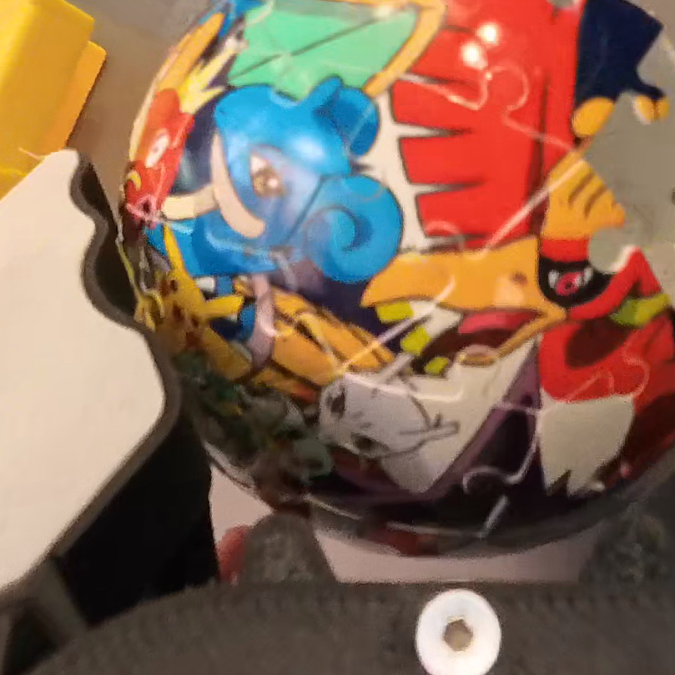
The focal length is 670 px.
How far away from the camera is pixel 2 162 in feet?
0.82

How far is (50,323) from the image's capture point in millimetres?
90

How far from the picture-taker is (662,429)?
0.10m

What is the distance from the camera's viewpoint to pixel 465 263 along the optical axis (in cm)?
8.3

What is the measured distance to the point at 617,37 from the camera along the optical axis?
8.4 centimetres

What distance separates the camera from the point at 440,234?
83mm

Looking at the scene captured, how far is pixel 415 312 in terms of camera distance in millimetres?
86

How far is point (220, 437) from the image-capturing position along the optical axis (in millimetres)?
115
